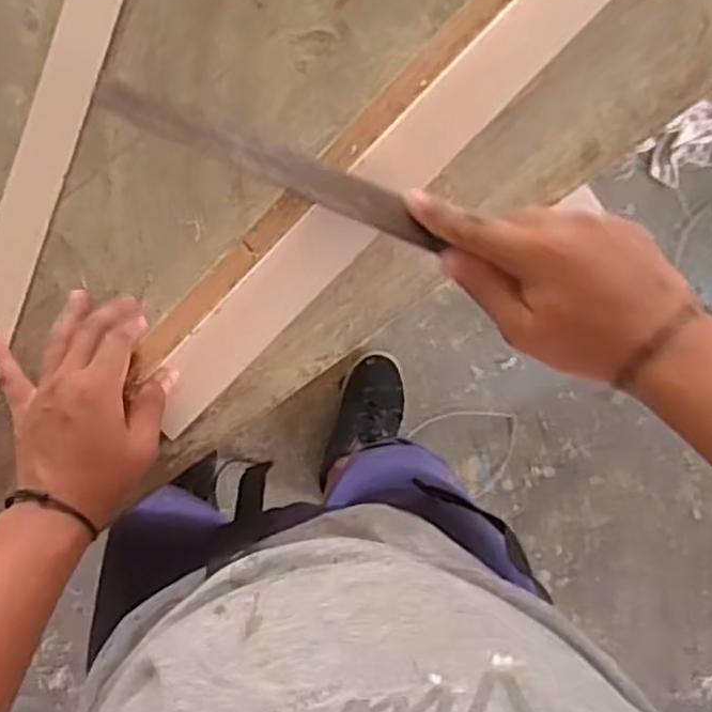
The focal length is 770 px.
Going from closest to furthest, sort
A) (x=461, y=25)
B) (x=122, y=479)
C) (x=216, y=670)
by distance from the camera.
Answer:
(x=216, y=670), (x=122, y=479), (x=461, y=25)

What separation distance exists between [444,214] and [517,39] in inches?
6.01

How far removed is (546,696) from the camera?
0.979 feet

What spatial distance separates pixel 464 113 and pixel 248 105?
13.7 cm

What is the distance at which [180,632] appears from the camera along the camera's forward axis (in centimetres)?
36.2

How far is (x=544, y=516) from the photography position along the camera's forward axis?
54.39 inches

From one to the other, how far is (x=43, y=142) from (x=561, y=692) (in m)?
0.429

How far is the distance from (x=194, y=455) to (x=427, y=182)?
0.770 feet

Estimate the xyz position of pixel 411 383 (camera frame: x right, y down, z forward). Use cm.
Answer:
(8.0, 4.9, 133.7)

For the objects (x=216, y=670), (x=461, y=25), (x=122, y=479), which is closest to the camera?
(x=216, y=670)

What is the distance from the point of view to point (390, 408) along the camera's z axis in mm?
1294

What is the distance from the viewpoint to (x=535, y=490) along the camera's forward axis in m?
1.376

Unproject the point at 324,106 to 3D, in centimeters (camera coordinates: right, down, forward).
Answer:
(-2.4, -16.1, 51.3)

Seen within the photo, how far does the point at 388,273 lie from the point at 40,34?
0.281 metres

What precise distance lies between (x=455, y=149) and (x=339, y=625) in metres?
0.315

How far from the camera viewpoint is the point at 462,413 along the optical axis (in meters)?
1.353

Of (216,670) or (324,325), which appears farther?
(324,325)

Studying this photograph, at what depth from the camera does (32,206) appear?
48.9 centimetres

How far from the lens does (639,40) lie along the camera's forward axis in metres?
0.537

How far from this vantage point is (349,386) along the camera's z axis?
1.319 meters

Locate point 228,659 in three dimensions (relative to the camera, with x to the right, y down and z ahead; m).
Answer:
(-0.057, 0.133, 0.328)

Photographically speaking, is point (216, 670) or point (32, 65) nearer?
point (216, 670)
